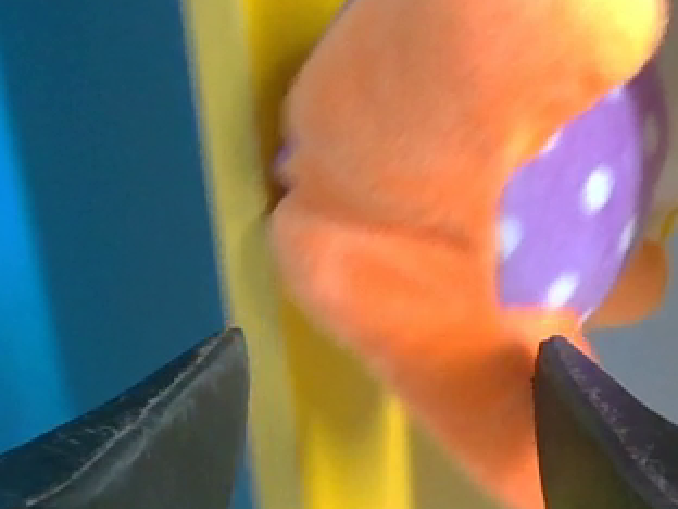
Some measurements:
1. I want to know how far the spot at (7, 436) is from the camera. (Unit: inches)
around 11.4 in
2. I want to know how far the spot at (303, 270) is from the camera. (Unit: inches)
around 6.5 in
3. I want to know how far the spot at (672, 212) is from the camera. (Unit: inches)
around 7.9 in
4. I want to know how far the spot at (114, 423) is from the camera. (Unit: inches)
around 4.0 in
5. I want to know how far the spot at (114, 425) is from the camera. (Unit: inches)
around 4.0 in
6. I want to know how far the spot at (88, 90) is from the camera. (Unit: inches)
around 11.9 in
